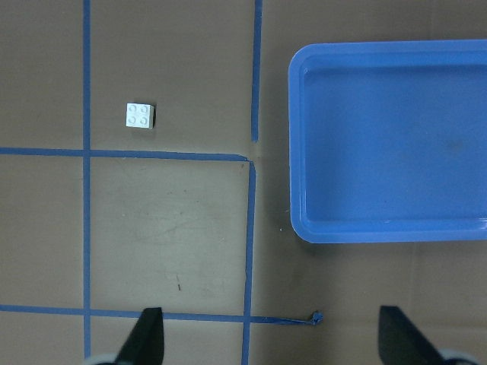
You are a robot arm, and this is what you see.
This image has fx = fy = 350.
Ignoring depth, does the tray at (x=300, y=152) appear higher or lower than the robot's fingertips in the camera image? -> Higher
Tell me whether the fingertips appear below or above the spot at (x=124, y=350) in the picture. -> Above
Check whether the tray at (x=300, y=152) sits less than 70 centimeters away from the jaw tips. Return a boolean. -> True
